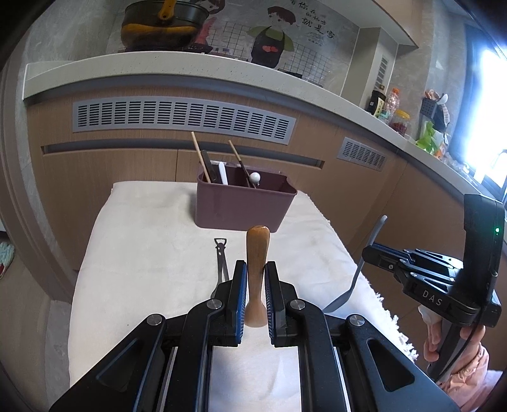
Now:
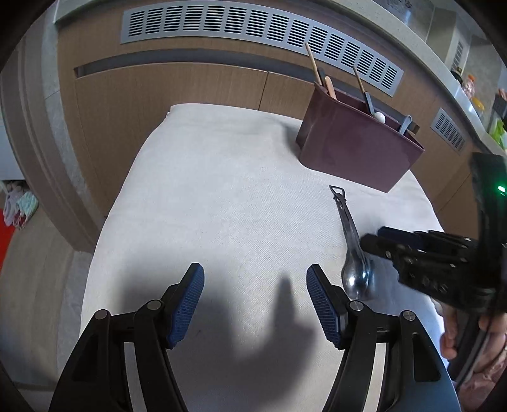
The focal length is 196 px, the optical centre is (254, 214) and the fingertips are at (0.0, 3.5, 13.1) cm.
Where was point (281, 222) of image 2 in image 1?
[175, 269]
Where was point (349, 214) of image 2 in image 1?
[224, 258]
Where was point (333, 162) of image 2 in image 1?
[221, 219]
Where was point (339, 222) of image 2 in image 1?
[216, 265]
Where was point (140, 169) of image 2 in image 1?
[95, 240]
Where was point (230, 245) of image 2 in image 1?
[145, 286]
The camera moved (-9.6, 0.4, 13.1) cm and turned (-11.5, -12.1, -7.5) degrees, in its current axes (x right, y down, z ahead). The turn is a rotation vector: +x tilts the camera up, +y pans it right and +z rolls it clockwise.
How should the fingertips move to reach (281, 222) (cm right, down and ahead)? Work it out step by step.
Match in image 1: (175, 269)
Lens distortion: too large to triangulate
Estimated depth ≈ 18.6 cm
Right of the camera = (x − centre x) × depth / focal length = (281 − 254) × 18.6 / 196 = 2.6 cm
Down from the camera = (y − centre y) × depth / focal length = (222 − 214) × 18.6 / 196 = 0.8 cm
From the fingertips = (right, down, depth) − fingertips = (2.6, 0.8, 18.6) − (0.0, 3.5, 13.1) = (2.6, -2.7, 5.5) cm
Would closing now pinch that exact spot? no
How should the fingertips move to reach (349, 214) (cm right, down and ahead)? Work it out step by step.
Match in image 1: (224, 258)
Lens distortion: too large to triangulate
Estimated depth ≈ 21.5 cm
Right of the camera ≈ 11.5 cm
Down from the camera ≈ 0.0 cm
From the fingertips = (right, down, depth) − fingertips = (11.5, 0.0, 21.5) − (0.0, 3.5, 13.1) = (11.5, -3.5, 8.4) cm
Would closing now pinch that exact spot? no
